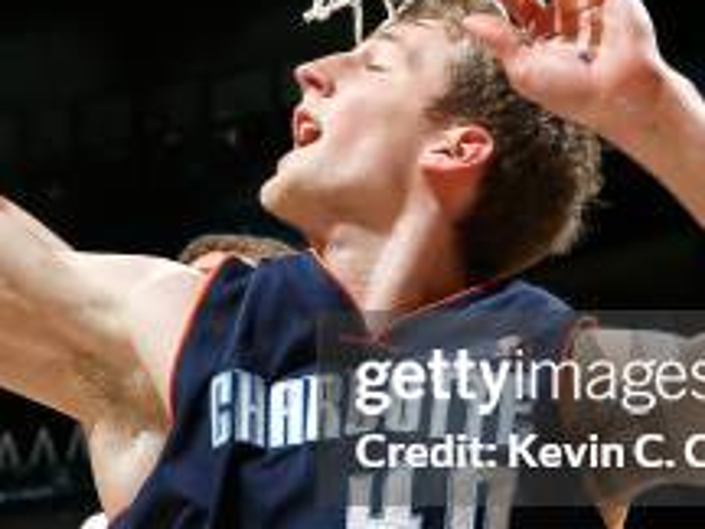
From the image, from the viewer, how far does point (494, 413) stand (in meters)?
2.05

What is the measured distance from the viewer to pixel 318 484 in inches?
78.7

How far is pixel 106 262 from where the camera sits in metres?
2.17

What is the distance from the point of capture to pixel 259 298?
2.13 metres

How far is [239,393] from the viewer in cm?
203

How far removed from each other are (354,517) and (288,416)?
111 mm

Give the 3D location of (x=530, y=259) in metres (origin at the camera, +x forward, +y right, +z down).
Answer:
(2.35, 0.19, -0.01)

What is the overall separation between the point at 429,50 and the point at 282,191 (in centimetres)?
22

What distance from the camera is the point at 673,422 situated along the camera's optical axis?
2.02 m

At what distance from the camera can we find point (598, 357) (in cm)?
205

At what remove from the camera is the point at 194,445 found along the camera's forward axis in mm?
2024

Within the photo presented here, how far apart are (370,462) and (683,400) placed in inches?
11.2

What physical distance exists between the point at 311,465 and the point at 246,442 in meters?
0.06

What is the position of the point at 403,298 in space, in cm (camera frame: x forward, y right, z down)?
(221, 5, 3)

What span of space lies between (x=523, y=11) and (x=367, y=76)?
1.09 ft

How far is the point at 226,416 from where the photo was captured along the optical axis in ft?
6.64

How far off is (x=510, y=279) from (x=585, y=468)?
30cm

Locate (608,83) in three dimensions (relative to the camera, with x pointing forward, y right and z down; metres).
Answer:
(1.89, 0.22, -0.15)
